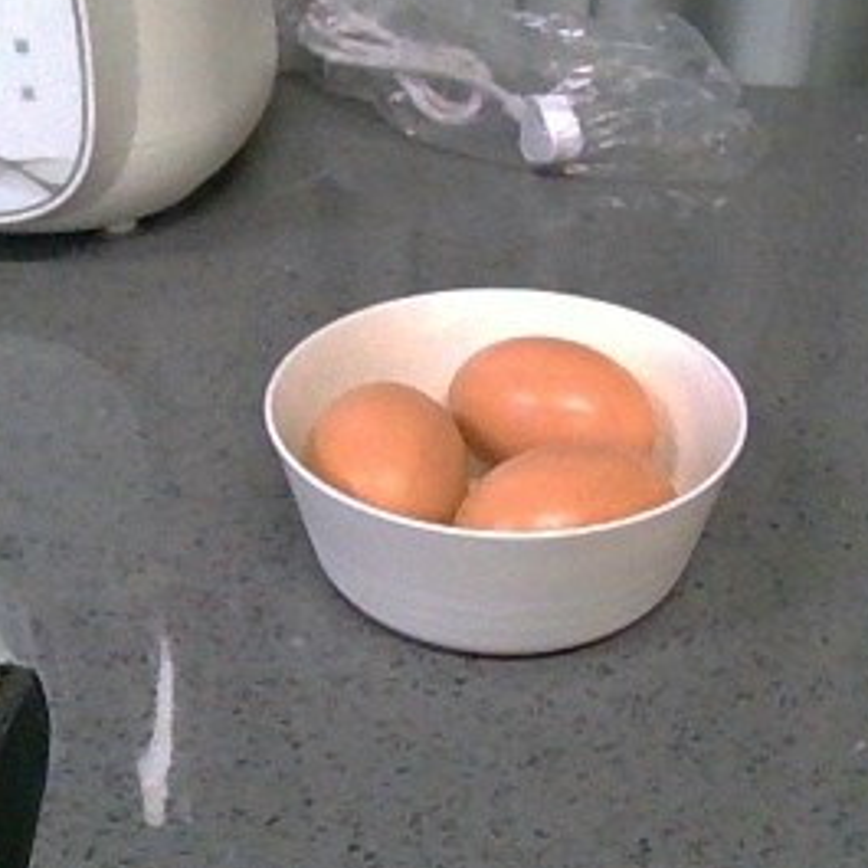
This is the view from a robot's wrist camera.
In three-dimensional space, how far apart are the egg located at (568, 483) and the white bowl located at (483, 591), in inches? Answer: ~1.2 in
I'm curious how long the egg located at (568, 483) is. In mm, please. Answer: ~47 mm
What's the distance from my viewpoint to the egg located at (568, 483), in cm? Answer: ~29.7 cm
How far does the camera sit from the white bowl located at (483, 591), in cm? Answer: ~28.9 cm
